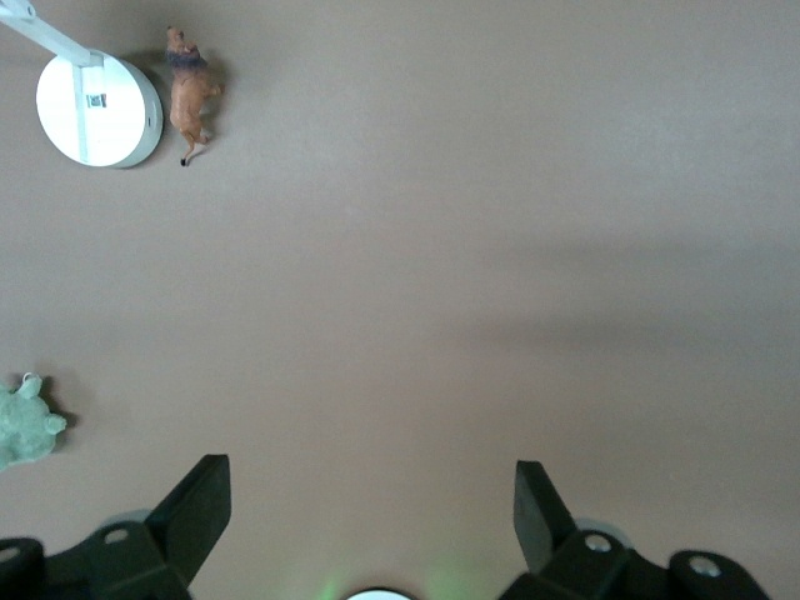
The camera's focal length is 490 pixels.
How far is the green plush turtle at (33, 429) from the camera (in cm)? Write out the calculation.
Actual size ≈ 11.2 cm
Endpoints: (33, 373), (33, 461)
Size in the image = 461 - 373 = 88 px
Distance from the camera = focal length · actual size / size in the image = 490 · 11.2 / 88 = 62.4 cm
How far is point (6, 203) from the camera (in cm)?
57.1
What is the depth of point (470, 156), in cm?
53.3
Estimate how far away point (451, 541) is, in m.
0.65
